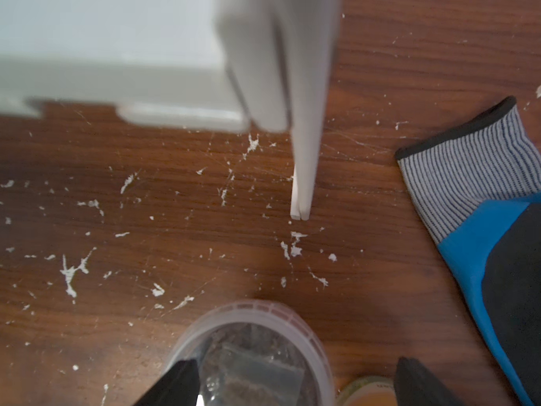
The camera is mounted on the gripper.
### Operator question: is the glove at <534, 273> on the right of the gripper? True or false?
True.

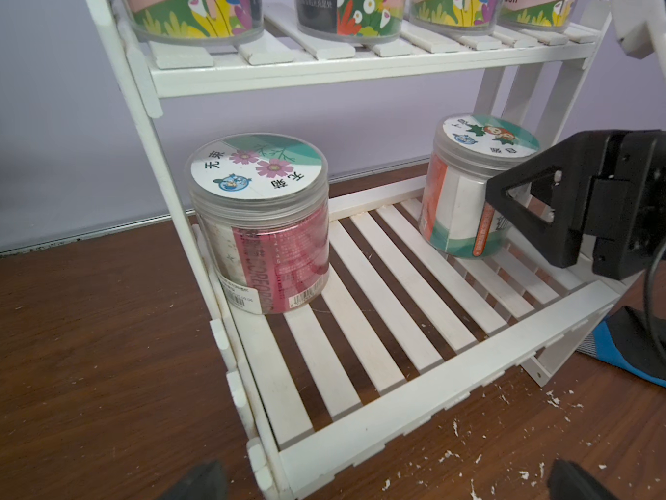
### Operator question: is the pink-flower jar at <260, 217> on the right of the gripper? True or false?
False.

